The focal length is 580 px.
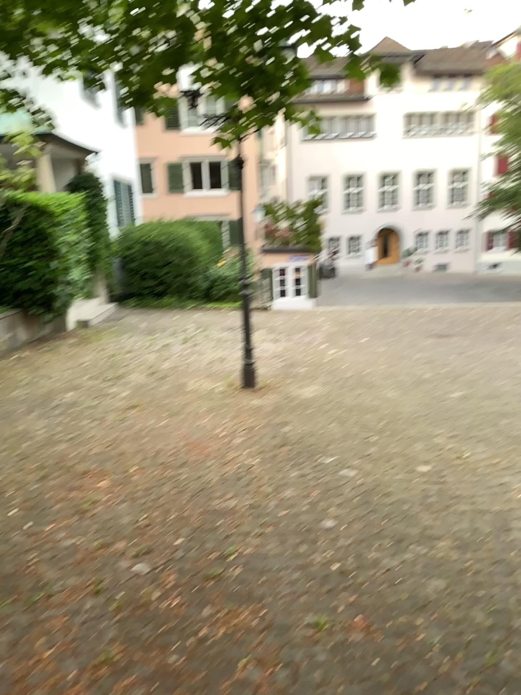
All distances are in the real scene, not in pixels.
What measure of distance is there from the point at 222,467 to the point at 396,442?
1.44 m

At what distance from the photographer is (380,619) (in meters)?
2.41

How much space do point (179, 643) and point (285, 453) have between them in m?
2.27

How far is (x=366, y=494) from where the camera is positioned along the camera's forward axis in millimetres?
3678

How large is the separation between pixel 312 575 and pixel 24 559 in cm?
148

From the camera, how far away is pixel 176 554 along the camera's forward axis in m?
2.99

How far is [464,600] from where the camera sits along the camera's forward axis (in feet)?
8.28

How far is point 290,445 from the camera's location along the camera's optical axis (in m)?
4.66

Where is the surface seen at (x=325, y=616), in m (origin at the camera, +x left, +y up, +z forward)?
(-0.27, -1.14, 2.44)

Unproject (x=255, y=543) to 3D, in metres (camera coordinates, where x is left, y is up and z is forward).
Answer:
(0.03, -1.05, 3.09)

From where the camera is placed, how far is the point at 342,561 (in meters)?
2.87

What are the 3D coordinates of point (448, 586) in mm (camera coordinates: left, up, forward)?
(-847, -1095, 2629)

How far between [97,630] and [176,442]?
2415 millimetres

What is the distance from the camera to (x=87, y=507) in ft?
11.7

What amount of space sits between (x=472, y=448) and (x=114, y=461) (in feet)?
9.00

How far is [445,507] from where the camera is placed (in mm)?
3457

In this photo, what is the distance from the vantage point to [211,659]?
2.19m
